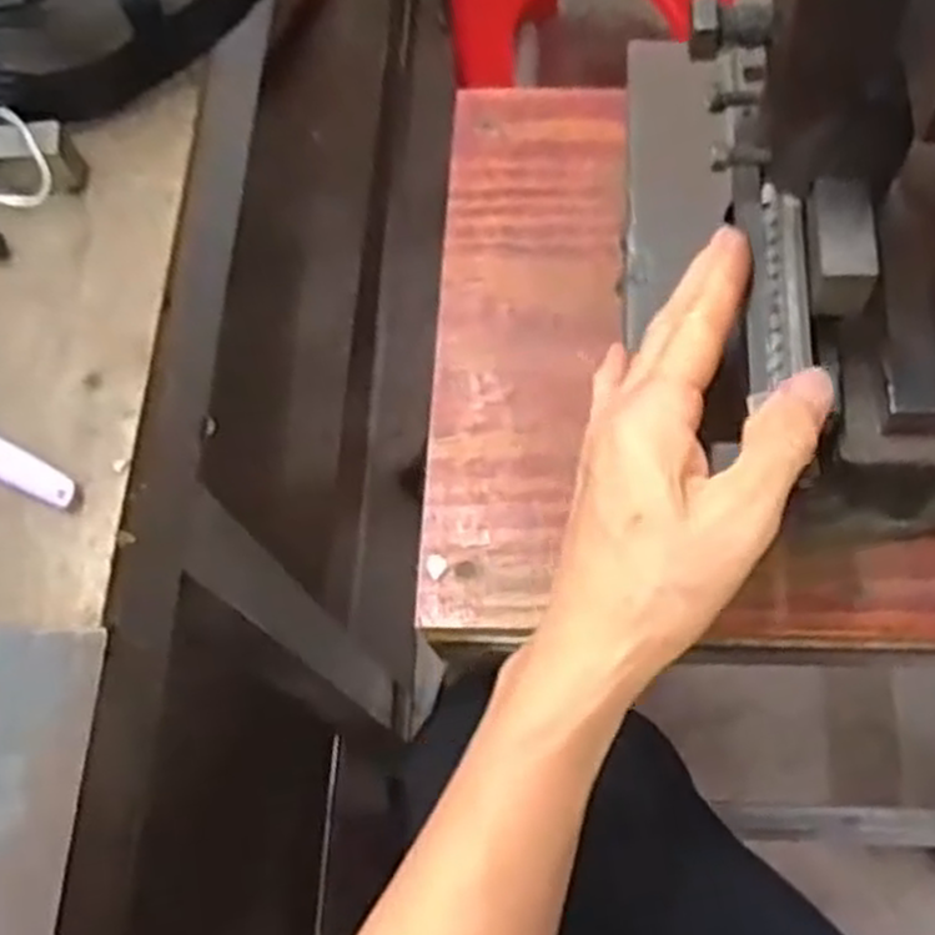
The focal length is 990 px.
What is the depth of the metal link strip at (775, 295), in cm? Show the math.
Edge pixels: (769, 182), (781, 384)
Actual size ≈ 7.1 cm
Size in the image = √((781 − 769)² + (384 − 182)²) = 202 px
Depth = focal length × actual size ÷ size in the image = 990 × 7.1 ÷ 202 = 34.8 cm
